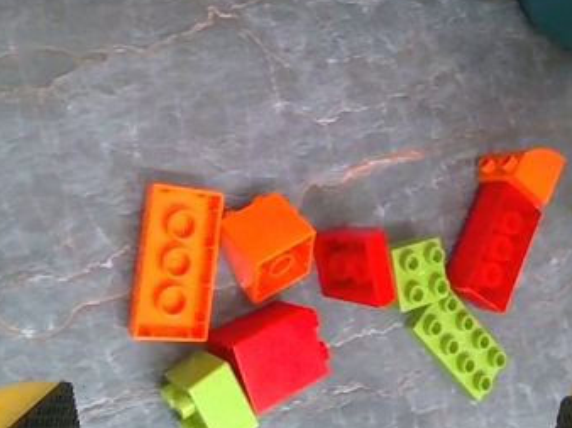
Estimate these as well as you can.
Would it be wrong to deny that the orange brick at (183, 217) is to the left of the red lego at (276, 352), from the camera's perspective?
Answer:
Yes
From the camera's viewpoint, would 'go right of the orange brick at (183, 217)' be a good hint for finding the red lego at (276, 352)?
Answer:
Yes
